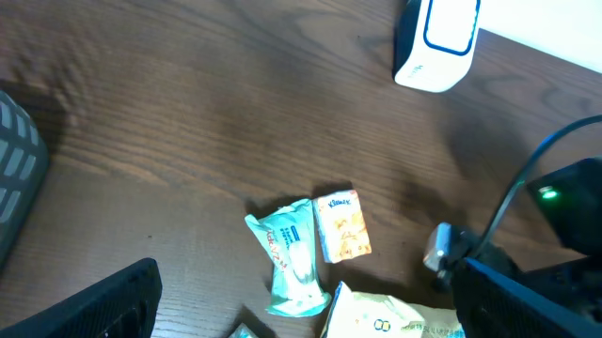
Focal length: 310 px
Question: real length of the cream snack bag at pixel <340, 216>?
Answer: 0.073m end to end.

